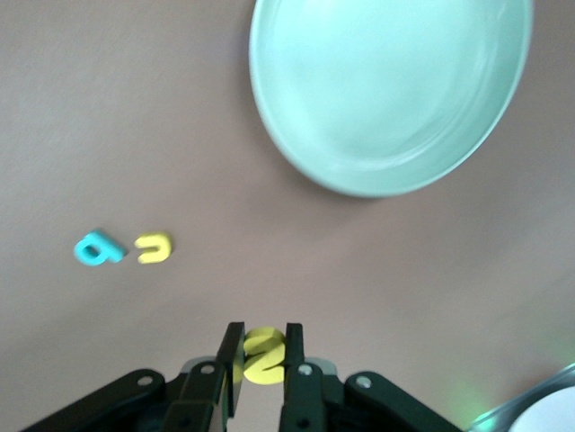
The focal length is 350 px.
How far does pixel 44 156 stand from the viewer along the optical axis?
0.811 feet

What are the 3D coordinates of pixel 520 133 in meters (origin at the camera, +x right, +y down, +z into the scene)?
(0.201, -0.073, 0.300)

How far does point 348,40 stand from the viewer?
9.75 inches

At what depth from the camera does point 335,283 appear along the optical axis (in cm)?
33.0

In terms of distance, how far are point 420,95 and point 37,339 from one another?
0.38 meters

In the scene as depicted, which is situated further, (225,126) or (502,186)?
(502,186)

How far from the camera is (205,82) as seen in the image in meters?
0.25

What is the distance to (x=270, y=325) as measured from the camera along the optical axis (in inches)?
13.28

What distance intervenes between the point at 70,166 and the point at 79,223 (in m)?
0.05

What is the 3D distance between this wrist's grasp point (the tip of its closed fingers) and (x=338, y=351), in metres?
0.23

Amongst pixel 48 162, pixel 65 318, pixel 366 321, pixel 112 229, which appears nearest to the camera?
pixel 48 162

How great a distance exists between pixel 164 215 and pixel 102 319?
4.56 inches

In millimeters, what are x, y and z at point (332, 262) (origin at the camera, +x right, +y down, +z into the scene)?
(40, 41, 321)

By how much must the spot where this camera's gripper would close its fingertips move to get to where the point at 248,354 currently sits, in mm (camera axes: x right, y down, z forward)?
(-7, -1, -15)

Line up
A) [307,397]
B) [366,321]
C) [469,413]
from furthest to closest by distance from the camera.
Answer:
[469,413] > [366,321] > [307,397]

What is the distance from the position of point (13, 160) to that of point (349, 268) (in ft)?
0.92

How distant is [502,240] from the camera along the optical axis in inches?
13.48

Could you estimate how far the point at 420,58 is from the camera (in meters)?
0.26

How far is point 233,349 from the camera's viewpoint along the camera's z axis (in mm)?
134

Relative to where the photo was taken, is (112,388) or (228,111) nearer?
(112,388)

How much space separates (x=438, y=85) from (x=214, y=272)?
0.24 metres

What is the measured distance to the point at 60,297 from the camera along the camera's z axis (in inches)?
11.45

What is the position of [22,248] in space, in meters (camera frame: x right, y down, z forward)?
(-0.210, 0.025, 0.270)

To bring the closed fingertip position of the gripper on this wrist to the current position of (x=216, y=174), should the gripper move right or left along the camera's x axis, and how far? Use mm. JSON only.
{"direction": "left", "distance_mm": 47}

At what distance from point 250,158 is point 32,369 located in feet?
0.91

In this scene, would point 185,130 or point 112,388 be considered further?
point 185,130

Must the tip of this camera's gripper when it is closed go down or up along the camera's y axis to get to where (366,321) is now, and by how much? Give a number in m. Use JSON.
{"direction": "down", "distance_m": 0.047}
